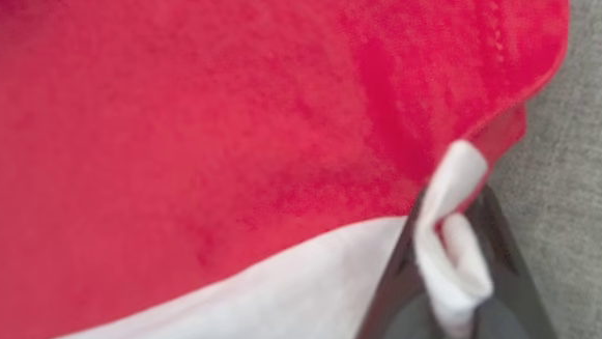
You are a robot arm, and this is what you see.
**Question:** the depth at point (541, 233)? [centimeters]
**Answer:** I'd estimate 8.2 cm.

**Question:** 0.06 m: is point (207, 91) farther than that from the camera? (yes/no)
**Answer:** yes

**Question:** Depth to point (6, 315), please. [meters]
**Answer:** 0.144 m from the camera.

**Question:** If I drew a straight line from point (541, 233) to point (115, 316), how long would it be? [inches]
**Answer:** ~3.8 in

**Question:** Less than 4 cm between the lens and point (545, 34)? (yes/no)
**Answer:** no

